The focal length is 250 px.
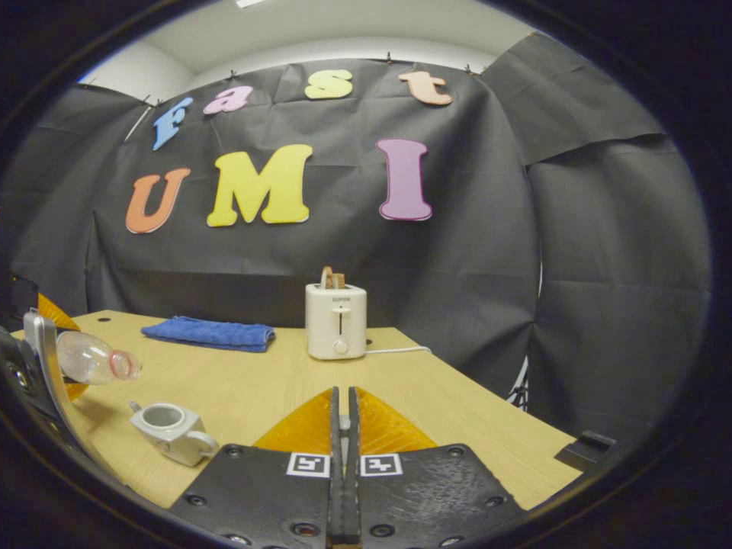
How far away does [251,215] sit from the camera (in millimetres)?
724

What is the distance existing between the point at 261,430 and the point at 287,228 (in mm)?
643

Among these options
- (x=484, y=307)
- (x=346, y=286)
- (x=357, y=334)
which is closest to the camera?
(x=357, y=334)

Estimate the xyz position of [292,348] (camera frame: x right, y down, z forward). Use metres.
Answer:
(-0.179, 0.203, 0.574)

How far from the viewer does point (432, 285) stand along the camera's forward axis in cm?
77.5

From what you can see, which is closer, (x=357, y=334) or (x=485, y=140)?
(x=357, y=334)

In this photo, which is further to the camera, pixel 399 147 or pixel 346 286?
pixel 399 147

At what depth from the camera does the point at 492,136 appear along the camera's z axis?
686 millimetres

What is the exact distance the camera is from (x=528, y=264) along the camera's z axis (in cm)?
66.5

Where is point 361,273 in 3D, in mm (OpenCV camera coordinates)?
(-12, -6, 768)

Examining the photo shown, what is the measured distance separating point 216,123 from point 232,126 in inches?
4.26

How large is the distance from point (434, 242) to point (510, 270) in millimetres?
263

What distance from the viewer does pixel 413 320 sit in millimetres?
798

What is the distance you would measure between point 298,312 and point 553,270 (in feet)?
2.58

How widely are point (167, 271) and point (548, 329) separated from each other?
124.8 centimetres

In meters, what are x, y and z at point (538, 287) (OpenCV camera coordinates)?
(0.538, 0.028, 0.646)

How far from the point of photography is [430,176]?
733mm

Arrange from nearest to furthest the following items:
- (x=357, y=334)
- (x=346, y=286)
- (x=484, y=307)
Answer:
1. (x=357, y=334)
2. (x=346, y=286)
3. (x=484, y=307)

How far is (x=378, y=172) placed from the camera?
0.73 meters

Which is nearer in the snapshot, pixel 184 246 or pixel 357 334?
pixel 357 334

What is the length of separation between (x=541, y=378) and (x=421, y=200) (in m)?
0.72

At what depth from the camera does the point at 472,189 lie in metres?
0.72

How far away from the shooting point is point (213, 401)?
268mm
